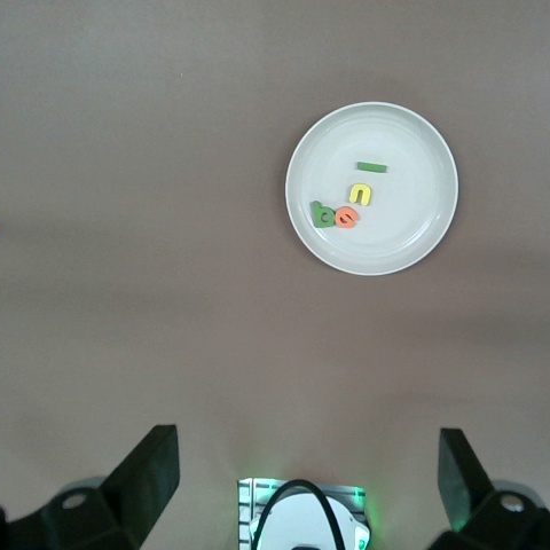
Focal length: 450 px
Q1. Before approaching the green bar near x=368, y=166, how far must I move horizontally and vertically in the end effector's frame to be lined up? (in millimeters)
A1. Right: 45 millimeters; up: 146 millimeters.

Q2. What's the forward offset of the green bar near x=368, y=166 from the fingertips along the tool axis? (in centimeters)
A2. 37 centimeters.

